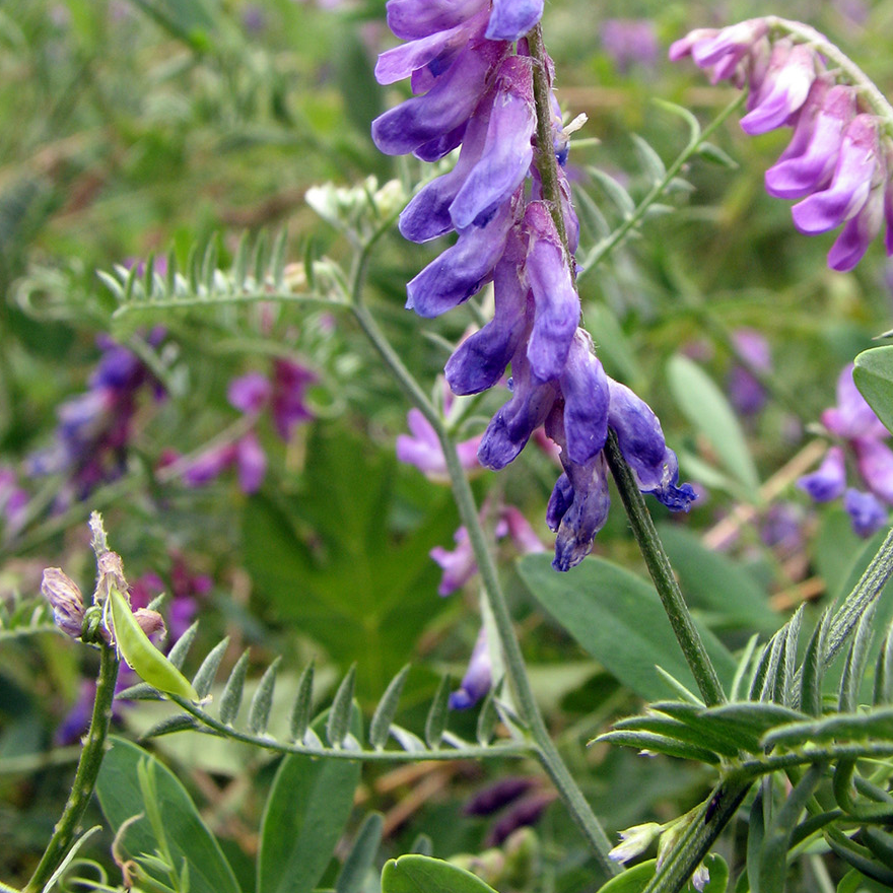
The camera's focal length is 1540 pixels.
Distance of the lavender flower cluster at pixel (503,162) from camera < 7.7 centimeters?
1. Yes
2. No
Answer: 2
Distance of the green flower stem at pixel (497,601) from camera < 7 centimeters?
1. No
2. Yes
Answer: 1
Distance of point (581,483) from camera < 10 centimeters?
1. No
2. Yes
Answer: 1
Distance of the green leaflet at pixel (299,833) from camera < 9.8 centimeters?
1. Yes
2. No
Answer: 2
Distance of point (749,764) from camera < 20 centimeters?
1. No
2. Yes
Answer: 2
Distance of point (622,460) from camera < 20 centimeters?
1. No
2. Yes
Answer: 2
